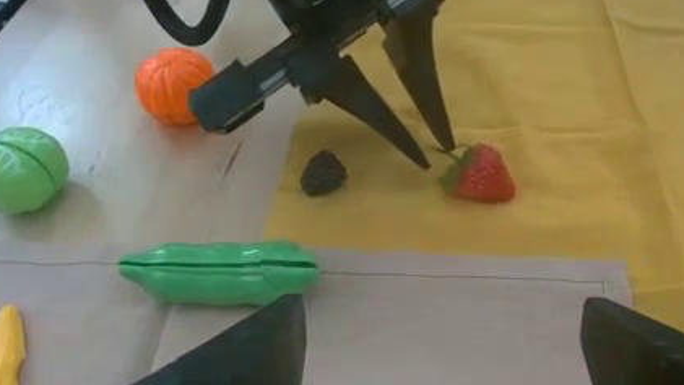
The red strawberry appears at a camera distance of 0.29 meters.
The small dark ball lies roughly 0.21 meters from the fingertips.
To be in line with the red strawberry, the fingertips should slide 0.04 meters to the right.
